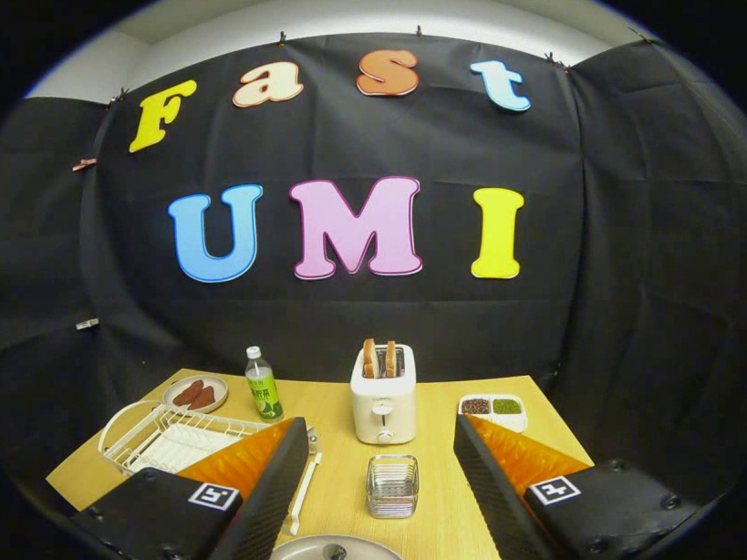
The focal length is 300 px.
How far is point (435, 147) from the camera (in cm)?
71.9
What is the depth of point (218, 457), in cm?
9.0
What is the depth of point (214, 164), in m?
0.676
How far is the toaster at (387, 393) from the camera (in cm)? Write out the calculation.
Physical size ≈ 10.9 cm
Edge pixels: (352, 394), (414, 393)
Size in the image = √((414 - 352)² + (394 - 393)²) = 62 px
Depth = focal length · physical size / size in the image = 300 · 10.9 / 62 = 52.7 cm
